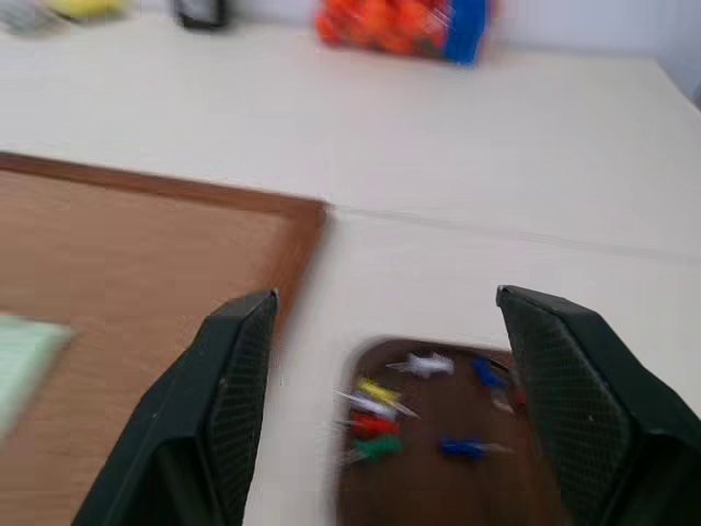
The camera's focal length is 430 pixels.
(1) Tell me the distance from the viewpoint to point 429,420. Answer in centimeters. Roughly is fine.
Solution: About 17 centimeters from the camera.
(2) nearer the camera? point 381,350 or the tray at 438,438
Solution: Pretty sure it's the tray at 438,438.
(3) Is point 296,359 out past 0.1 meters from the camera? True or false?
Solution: True
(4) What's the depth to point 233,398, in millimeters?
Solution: Estimated at 68 millimeters.
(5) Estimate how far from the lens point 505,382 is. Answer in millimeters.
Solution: Around 184 millimeters.
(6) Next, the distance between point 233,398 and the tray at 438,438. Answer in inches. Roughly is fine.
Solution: They're about 5 inches apart.
